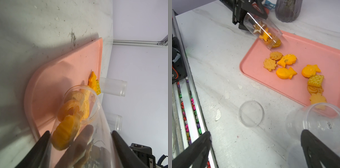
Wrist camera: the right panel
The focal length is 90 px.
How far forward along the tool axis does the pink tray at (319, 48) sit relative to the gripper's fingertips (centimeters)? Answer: 28.6
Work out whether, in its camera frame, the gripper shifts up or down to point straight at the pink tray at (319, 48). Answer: up
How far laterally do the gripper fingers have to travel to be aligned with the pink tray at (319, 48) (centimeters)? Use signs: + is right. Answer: +22.1
